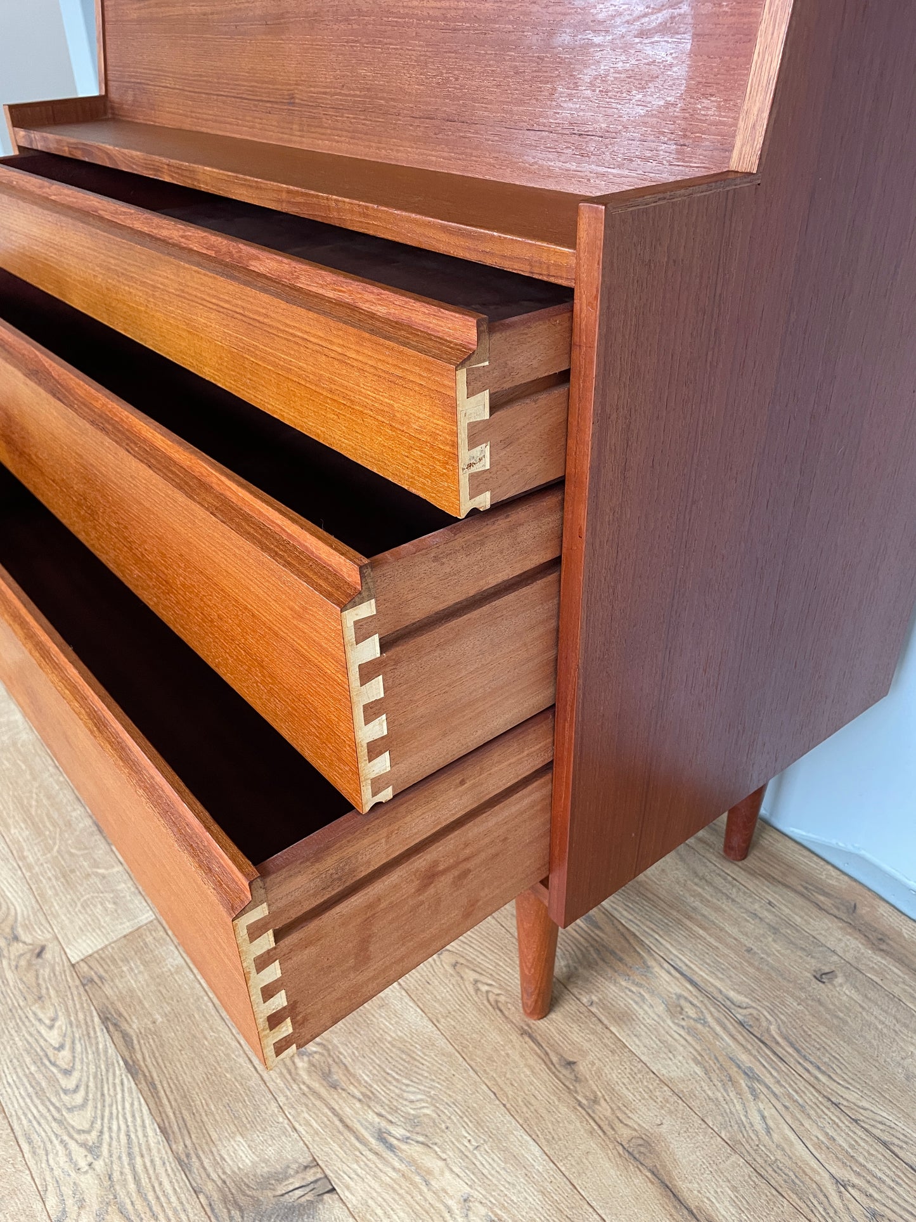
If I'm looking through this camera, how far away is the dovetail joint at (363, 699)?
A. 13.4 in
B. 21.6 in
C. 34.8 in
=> C.
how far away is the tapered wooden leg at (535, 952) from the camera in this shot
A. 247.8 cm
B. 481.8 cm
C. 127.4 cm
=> C.
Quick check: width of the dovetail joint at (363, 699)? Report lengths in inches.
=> 0.7 in.
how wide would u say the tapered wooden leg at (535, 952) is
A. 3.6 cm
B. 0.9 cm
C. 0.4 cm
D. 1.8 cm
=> A.
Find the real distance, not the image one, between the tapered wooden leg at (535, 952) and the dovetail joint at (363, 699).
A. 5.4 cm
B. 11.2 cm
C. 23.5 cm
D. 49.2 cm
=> D.
